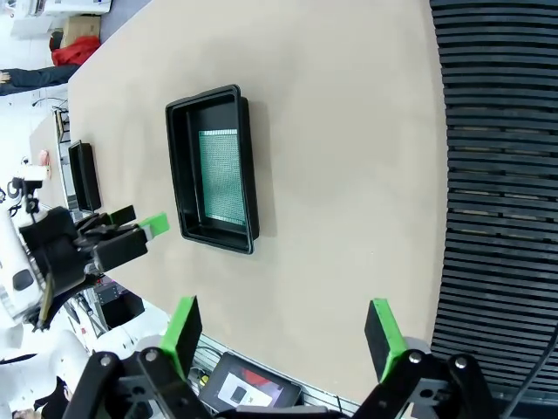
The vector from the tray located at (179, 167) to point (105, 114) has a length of 334 mm.
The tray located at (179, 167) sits 408 mm from the camera.
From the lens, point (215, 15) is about 332 mm away.
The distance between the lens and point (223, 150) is 381 mm.
